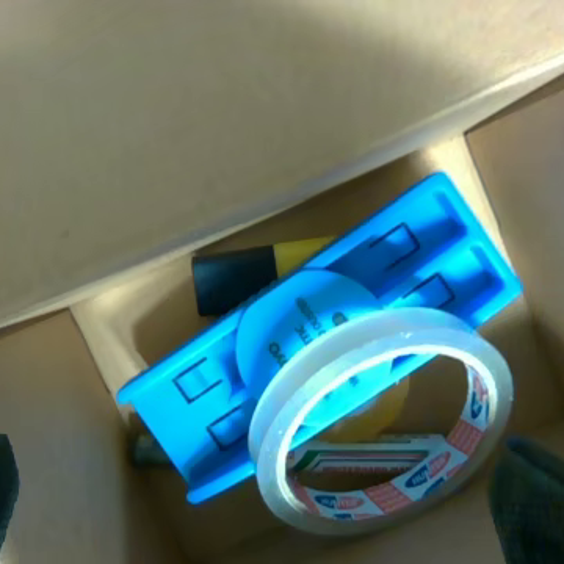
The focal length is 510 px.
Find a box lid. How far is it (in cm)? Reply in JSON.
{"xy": [72, 133], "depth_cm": 12.3}
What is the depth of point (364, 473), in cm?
21.0
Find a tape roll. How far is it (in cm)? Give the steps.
Location: (392, 334)
Endpoints: (263, 496), (490, 345)
Size in pixels = √((490 - 263)² + (496 - 345)²) = 273 px
Real size ≈ 8.8 cm
Distance from the camera = focal length · real size / size in pixels = 510 · 8.8 / 273 = 16.4 cm
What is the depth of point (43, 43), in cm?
12.8
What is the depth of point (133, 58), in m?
0.12
